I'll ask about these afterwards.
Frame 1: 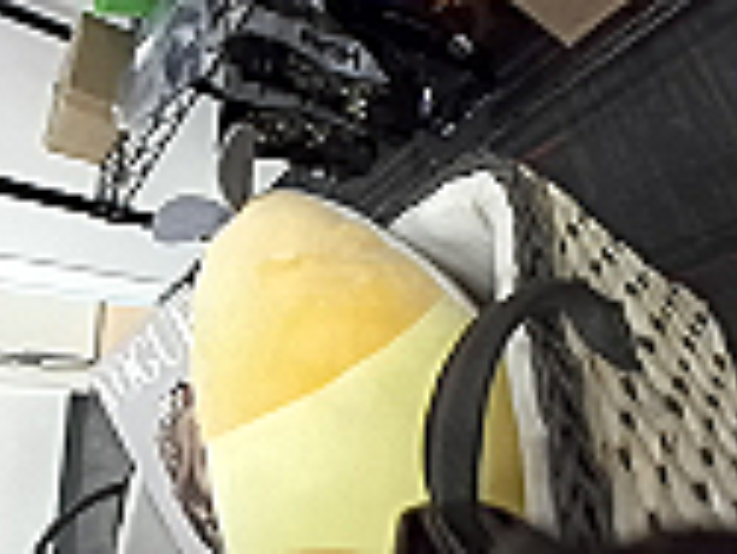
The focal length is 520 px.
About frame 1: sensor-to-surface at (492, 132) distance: 100.2 centimeters
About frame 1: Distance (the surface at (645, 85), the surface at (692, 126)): 10.8 centimeters
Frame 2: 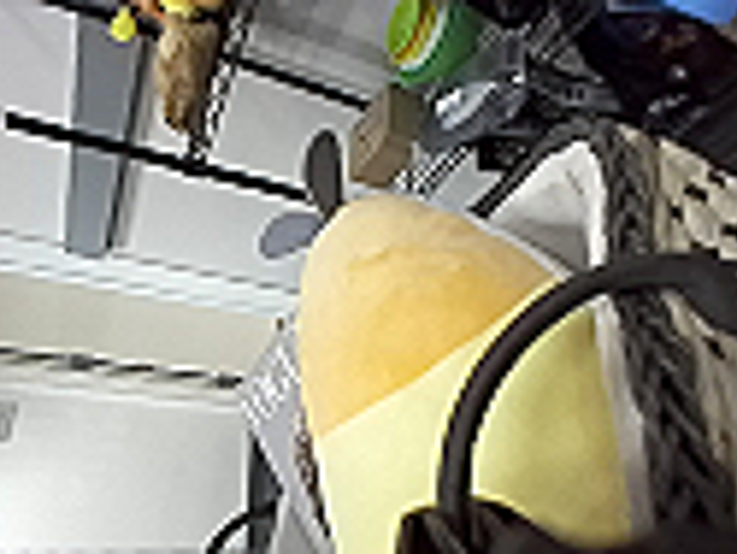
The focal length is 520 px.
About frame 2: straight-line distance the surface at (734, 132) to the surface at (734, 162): 4.6 centimeters
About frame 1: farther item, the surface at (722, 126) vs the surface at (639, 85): the surface at (639, 85)
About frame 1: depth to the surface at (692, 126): 71.0 centimeters
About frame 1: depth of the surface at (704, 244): 67.2 centimeters
